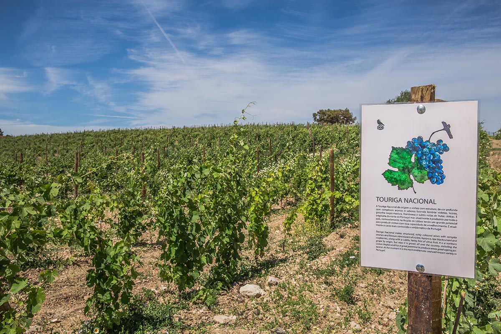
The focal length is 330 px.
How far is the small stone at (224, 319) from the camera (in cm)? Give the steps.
Edges: (212, 319), (236, 319)
Real size ≈ 26.2 cm
Size in the image = 236 - 212 = 24 px
Distance = focal length × real size / size in the image = 330 × 26.2 / 24 = 360.2 cm
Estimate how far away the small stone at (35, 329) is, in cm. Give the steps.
Edges: (26, 331), (42, 330)
Real size ≈ 16.2 cm
Size in the image = √((42 - 26)² + (331 - 330)²) = 16 px
Distance = focal length × real size / size in the image = 330 × 16.2 / 16 = 334.1 cm
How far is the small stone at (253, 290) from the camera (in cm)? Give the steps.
Edges: (239, 289), (264, 292)
Real size ≈ 33.5 cm
Size in the image = √((264 - 239)² + (292 - 289)²) = 25 px
Distance = focal length × real size / size in the image = 330 × 33.5 / 25 = 442.2 cm
